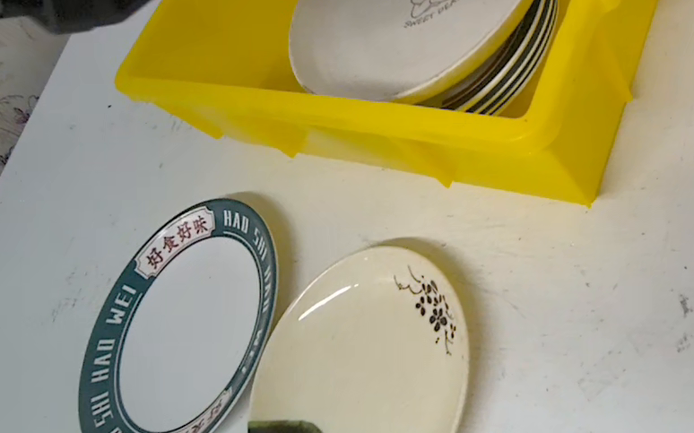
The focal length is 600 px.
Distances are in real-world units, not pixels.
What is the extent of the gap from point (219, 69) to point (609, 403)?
401 mm

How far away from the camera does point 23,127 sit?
903 mm

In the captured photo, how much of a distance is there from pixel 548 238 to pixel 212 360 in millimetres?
257

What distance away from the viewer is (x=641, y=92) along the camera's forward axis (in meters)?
0.326

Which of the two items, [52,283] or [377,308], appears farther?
[52,283]

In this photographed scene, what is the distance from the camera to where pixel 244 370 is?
438 mm

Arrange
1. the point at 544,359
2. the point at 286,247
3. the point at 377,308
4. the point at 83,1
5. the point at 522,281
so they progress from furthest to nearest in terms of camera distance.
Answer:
the point at 286,247 → the point at 377,308 → the point at 522,281 → the point at 544,359 → the point at 83,1

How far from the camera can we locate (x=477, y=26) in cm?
35.8

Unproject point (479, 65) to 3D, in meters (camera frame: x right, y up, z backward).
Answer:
(0.076, 0.082, -0.345)

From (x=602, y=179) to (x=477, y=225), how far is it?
3.28 inches

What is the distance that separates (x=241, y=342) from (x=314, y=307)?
0.070 meters

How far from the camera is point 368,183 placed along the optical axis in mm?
447

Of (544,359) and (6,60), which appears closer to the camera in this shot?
(544,359)

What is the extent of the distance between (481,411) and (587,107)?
162mm

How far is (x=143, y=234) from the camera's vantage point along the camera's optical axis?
0.597 m

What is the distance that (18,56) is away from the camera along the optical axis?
904mm

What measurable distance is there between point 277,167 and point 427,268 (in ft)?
0.643

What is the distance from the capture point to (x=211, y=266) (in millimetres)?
513

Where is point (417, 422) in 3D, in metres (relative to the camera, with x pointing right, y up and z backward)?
(0.041, -0.107, -0.344)

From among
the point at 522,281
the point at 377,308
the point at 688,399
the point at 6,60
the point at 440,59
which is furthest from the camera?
the point at 6,60

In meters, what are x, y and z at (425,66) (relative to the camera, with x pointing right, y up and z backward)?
(0.049, 0.087, -0.376)

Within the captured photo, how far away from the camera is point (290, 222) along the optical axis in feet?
1.592

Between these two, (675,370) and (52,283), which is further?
(52,283)
